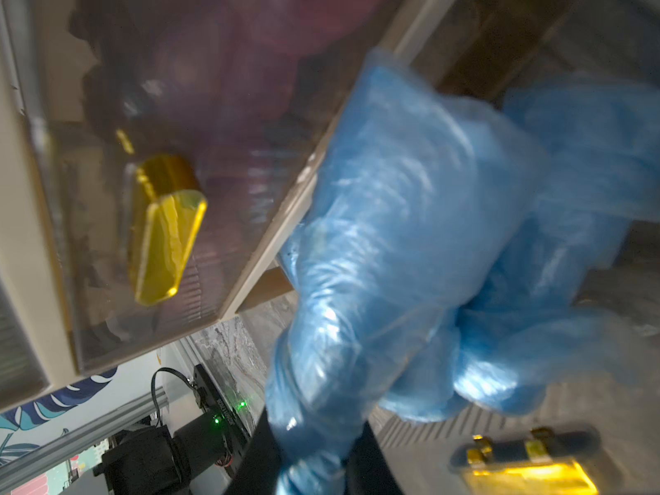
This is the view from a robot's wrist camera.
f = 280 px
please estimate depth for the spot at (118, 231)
About 6.9 centimetres.
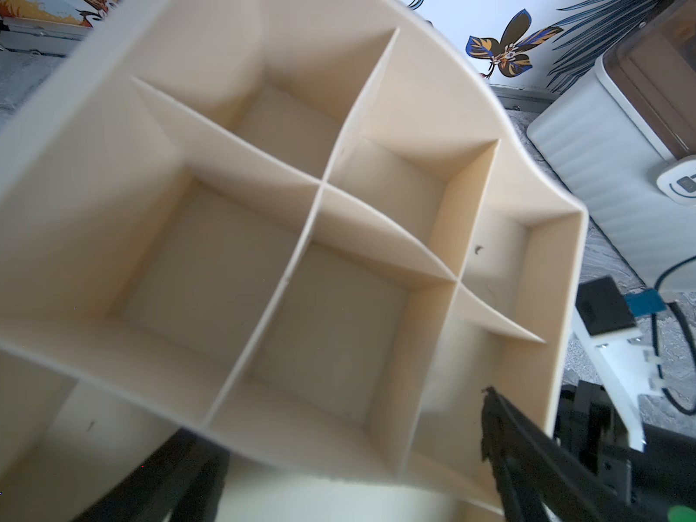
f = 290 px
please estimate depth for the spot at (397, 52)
About 10.5 centimetres.
